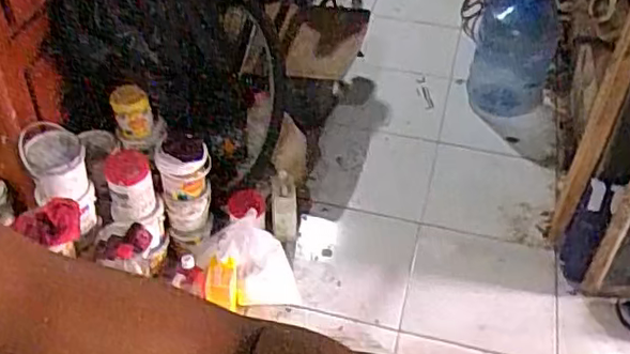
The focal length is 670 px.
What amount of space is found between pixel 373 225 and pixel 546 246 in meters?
0.536

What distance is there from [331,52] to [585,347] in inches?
49.83

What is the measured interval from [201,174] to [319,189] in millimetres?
522

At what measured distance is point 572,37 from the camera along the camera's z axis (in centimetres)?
228.8

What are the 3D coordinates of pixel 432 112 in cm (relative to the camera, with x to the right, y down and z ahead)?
(46.5, -25.4, 265.0)

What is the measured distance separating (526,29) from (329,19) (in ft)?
2.366

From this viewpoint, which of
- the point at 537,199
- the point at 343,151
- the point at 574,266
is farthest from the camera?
the point at 343,151

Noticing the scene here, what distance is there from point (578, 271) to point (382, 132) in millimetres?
909

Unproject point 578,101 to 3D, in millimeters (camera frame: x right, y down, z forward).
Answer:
(982, -283, 2504)

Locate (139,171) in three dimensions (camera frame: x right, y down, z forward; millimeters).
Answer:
(-455, -14, 1735)

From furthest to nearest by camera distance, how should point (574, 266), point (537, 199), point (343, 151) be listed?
point (343, 151) > point (537, 199) > point (574, 266)

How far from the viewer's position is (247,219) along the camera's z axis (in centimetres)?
193.2

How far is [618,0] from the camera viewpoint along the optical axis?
6.322 ft

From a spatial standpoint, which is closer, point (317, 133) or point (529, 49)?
point (317, 133)

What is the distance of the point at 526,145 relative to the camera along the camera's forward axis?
2.455 m

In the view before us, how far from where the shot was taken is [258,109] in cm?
214.9

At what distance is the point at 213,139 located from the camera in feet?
7.186

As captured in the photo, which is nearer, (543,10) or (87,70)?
(87,70)

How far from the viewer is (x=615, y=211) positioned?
172.3 centimetres

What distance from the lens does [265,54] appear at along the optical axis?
214.2 cm

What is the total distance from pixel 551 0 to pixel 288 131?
41.02 inches

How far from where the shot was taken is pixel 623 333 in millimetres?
1767

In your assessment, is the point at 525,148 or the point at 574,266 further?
the point at 525,148
